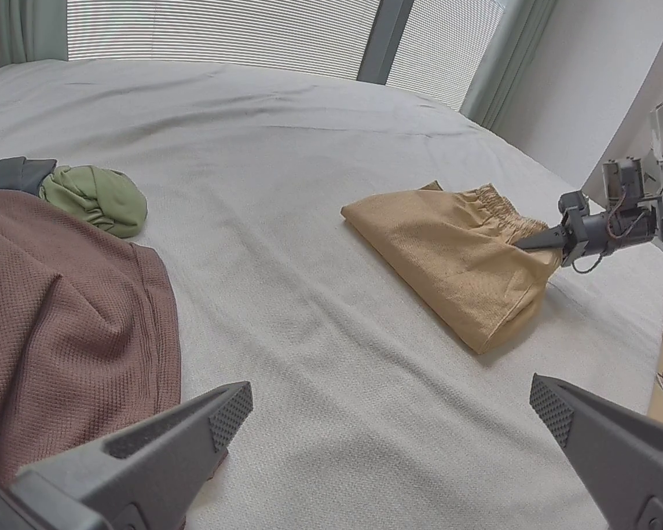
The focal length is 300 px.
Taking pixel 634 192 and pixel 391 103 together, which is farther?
pixel 391 103

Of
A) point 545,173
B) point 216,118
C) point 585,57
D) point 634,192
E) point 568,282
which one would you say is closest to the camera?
point 634,192

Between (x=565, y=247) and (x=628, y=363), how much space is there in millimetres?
210

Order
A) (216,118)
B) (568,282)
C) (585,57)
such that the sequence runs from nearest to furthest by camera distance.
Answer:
(568,282), (216,118), (585,57)

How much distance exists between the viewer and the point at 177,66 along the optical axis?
0.81 metres

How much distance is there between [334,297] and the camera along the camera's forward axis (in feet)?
1.00

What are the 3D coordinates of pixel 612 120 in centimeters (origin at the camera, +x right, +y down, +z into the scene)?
(171.0, -87.9, 120.5)

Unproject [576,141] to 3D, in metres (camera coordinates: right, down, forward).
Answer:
(1.574, -0.790, 1.434)

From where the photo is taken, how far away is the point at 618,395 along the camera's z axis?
25.6 cm

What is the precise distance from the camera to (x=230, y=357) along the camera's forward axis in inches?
9.39

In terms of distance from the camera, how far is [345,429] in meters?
0.21

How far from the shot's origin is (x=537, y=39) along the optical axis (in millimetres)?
1342

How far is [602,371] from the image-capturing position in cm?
28.4

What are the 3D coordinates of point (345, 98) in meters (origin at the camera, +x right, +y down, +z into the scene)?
(0.032, -0.548, 0.902)

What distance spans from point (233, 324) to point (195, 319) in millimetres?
34

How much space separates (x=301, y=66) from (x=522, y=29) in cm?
140.8

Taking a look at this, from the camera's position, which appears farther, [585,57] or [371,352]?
[585,57]

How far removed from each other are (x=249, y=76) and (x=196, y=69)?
0.18 m

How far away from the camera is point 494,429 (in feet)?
0.74

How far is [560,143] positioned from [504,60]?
68.0 centimetres

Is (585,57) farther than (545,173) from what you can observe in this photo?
Yes

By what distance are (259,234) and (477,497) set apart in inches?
12.94

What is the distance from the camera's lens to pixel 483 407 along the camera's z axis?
24.0 cm
